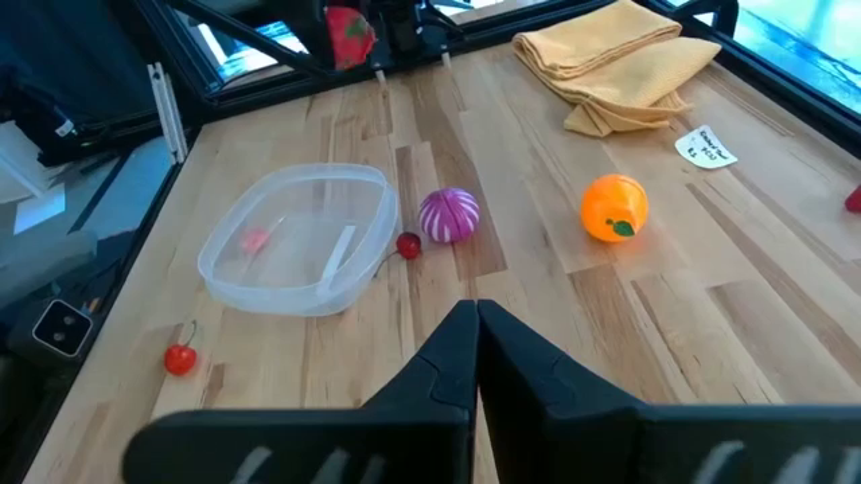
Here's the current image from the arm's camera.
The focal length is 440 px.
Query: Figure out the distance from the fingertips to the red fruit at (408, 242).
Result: 11.8in
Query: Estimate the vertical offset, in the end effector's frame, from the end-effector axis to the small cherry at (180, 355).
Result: down by 6.3in
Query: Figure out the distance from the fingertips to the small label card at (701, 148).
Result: 16.8in
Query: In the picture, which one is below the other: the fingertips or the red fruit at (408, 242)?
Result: the fingertips
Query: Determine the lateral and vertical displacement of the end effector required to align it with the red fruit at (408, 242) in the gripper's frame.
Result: left by 1.5in; down by 3.4in
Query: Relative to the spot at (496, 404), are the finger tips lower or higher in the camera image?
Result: higher
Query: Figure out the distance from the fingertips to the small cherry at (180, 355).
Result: 13.8in
